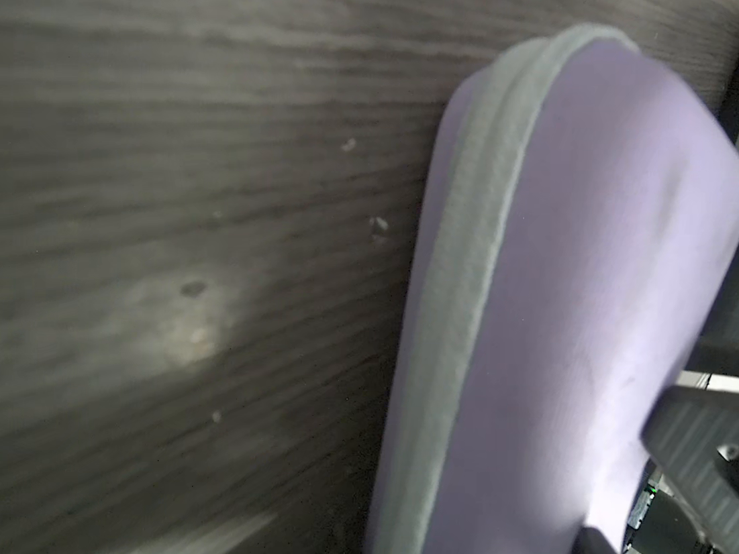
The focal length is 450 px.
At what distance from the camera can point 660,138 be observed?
57 millimetres

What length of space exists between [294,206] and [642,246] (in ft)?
0.164

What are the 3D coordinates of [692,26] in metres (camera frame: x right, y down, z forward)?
(0.115, -0.084, 0.146)

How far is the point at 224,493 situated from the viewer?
0.079 metres

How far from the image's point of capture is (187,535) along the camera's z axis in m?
0.077

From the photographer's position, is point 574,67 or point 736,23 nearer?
point 574,67

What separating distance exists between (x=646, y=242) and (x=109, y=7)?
0.068m

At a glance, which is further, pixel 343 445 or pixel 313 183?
pixel 343 445

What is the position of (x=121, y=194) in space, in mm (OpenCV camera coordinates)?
(-26, -8, 56)

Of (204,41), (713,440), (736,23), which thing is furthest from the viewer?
(736,23)

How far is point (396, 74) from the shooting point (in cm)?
7.0

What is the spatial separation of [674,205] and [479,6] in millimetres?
45

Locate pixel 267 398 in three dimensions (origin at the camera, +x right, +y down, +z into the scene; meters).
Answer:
(-0.016, 0.019, 0.078)

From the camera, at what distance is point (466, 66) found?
7.9 cm

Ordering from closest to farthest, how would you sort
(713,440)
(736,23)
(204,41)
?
(204,41)
(713,440)
(736,23)

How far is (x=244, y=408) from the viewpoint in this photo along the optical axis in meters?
0.076

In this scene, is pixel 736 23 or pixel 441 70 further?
pixel 736 23

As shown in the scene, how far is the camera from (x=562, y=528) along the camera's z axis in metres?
0.072

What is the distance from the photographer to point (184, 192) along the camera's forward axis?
0.059 meters

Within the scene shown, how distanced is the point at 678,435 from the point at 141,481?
9.6 cm

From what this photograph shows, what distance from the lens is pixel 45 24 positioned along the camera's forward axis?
0.049 metres
